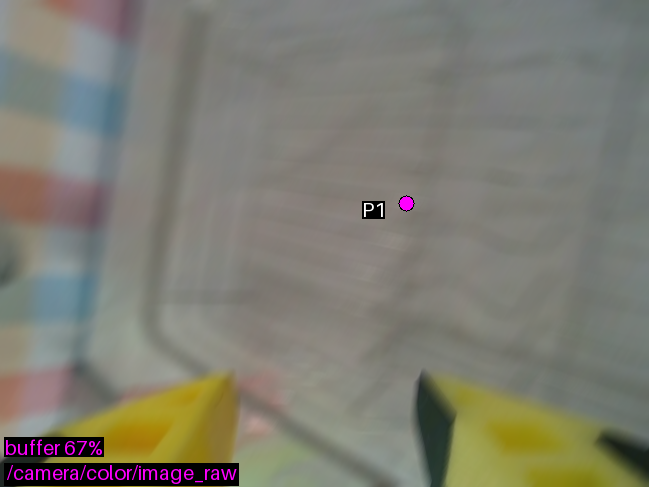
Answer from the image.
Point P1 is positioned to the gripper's right.
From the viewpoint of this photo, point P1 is 0.331 metres away.
